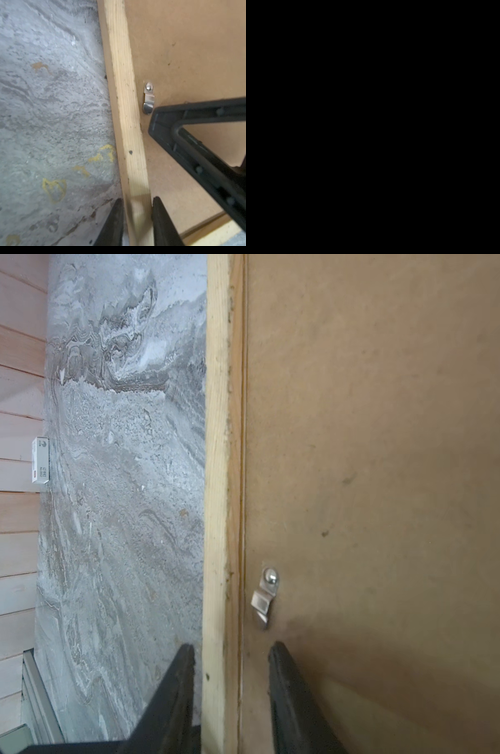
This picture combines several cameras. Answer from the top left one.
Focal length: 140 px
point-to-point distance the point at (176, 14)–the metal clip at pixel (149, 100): 7.7cm
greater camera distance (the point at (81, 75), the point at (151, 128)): the point at (81, 75)
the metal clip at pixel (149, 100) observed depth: 10.3cm
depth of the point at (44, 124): 9.6cm
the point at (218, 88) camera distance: 12.5cm
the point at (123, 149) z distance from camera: 8.8cm
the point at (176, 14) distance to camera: 11.6cm
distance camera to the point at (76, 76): 10.3cm
